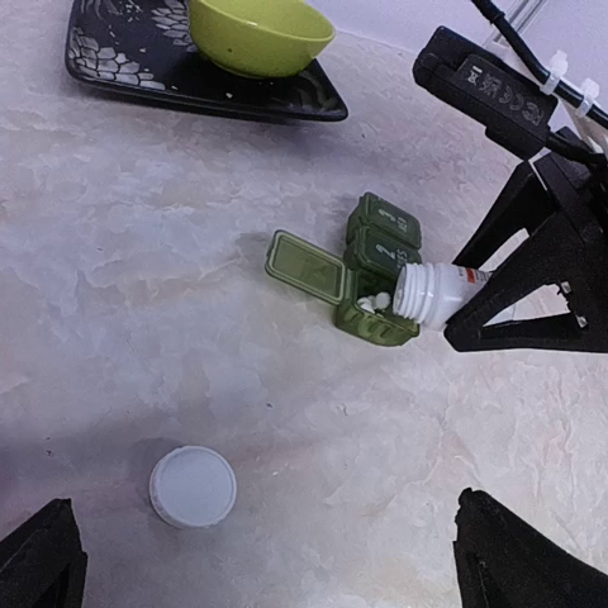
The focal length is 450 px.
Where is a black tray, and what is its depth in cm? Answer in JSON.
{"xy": [109, 57], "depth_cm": 25.2}
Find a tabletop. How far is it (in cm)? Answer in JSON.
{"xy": [46, 317], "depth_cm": 16.6}
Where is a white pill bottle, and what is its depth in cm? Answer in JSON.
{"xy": [432, 291], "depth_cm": 19.2}
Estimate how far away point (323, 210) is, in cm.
26.5
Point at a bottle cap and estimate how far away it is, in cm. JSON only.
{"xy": [193, 487], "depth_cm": 14.3}
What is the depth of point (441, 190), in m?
0.34
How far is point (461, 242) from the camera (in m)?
0.31
